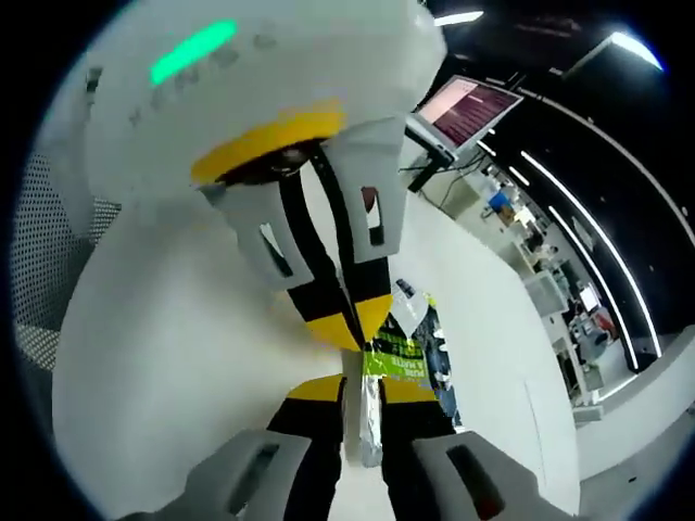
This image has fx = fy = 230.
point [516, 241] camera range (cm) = 214.5
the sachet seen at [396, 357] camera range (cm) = 15.6
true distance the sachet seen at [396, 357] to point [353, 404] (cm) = 4.7
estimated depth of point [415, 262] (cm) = 30.0
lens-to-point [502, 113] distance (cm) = 35.7
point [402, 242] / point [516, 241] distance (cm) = 250.8
